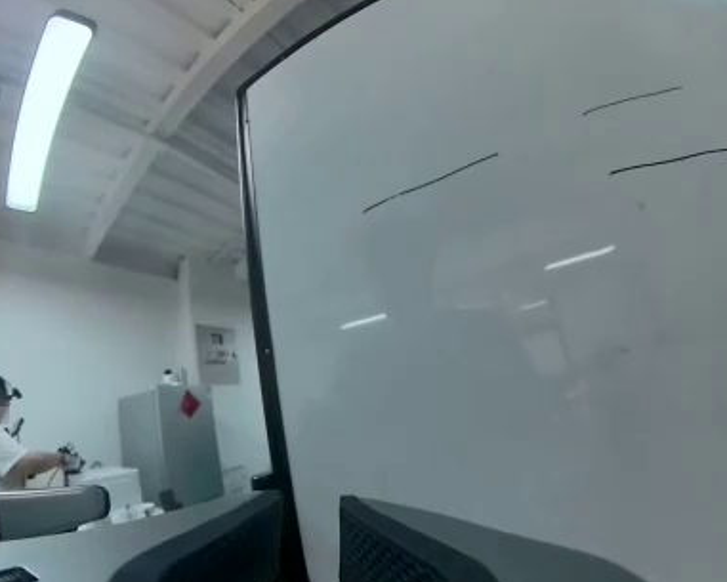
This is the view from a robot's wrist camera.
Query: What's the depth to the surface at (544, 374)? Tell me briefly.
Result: The camera is separated from the surface at (544, 374) by 19.5 cm.
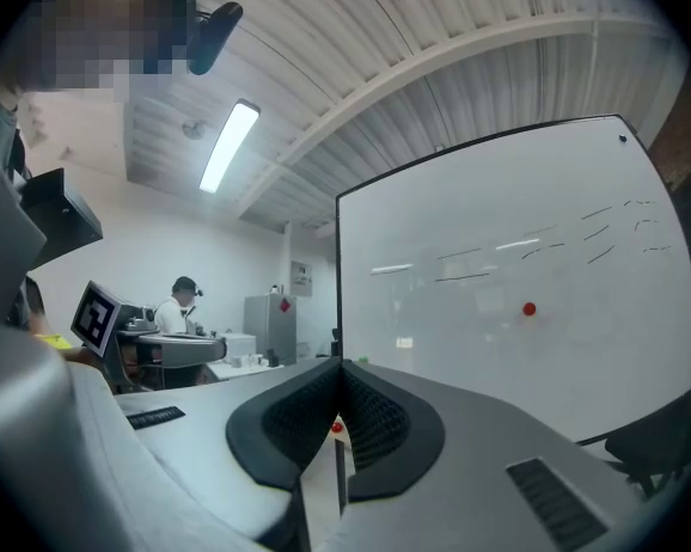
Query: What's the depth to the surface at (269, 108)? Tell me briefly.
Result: The camera is separated from the surface at (269, 108) by 133.1 cm.
